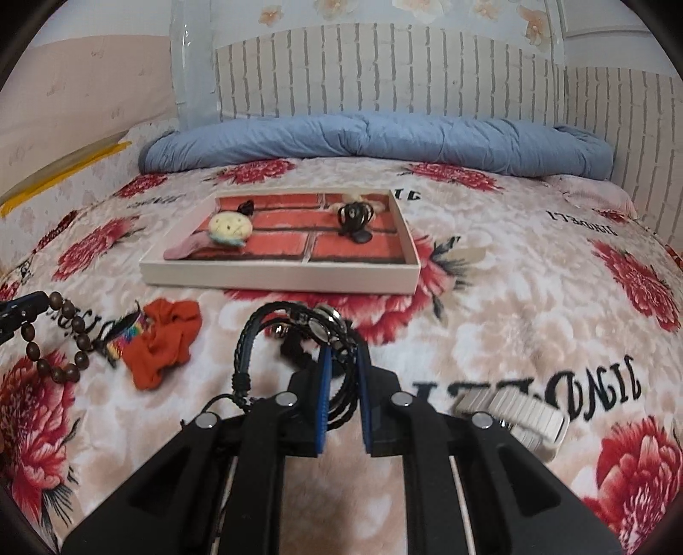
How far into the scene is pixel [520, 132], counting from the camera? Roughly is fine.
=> 648 mm
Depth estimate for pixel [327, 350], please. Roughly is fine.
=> 114 mm
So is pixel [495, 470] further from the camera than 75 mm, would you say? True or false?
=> false
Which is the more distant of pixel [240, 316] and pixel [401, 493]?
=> pixel [240, 316]
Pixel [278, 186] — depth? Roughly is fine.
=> 560 mm
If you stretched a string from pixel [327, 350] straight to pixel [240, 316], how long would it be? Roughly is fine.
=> 157 mm
